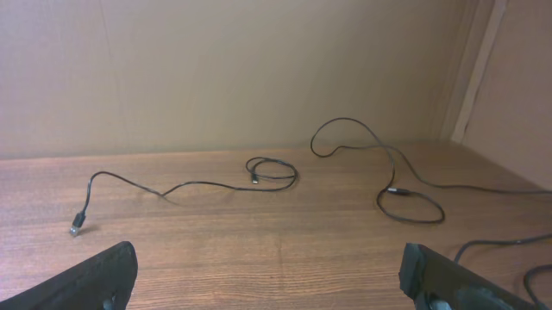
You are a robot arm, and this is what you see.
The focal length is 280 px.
Q: Is the small plug @ (79, 218) inside 300 millimeters of the manipulator's finger tips? (yes/no)
A: no
